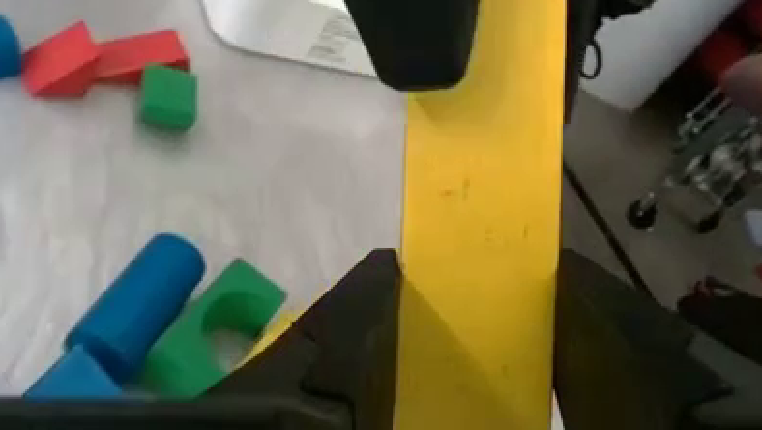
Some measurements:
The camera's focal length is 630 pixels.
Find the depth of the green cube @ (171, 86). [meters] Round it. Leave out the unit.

0.35

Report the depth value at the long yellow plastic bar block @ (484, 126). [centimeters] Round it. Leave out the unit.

10

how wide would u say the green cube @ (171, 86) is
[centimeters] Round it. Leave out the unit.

3

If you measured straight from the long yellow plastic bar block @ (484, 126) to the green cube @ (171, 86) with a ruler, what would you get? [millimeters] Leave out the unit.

295

